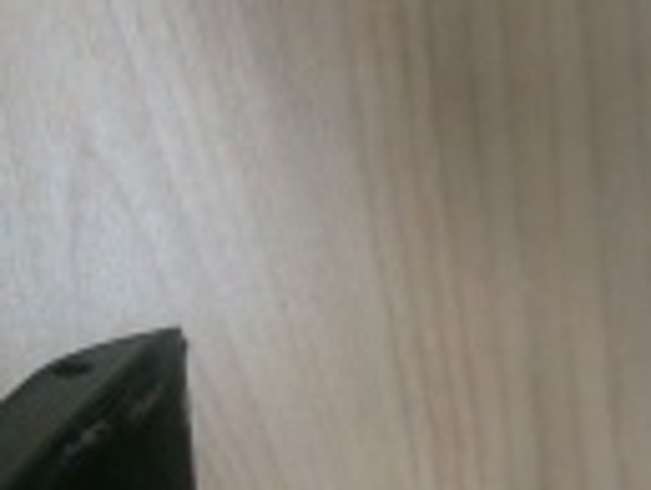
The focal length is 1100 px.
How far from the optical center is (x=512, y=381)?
0.194 m

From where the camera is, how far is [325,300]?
19.5 cm

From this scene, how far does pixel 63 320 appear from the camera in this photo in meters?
0.201

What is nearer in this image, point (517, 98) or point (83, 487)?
point (83, 487)

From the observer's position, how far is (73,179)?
0.645 ft

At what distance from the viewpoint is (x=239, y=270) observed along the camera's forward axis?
0.643 feet

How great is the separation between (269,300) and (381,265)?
20 millimetres

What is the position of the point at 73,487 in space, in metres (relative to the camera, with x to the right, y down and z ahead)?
(-0.017, 0.017, 0.078)

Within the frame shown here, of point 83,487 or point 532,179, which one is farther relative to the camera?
point 532,179

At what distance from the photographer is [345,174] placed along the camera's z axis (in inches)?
7.54

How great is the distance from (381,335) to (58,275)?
5.7cm

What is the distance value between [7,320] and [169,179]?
1.51 inches

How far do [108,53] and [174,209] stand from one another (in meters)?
0.027

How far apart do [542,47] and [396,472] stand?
8.0 centimetres

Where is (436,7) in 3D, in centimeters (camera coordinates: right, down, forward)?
(1.9, -3.9, 18.5)

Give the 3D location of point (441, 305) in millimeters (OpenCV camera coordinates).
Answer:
(21, 11, 193)

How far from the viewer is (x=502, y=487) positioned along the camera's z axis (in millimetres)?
198

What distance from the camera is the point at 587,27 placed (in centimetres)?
18.3

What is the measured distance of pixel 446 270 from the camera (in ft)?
0.631

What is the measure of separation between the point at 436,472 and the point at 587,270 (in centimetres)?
4.6
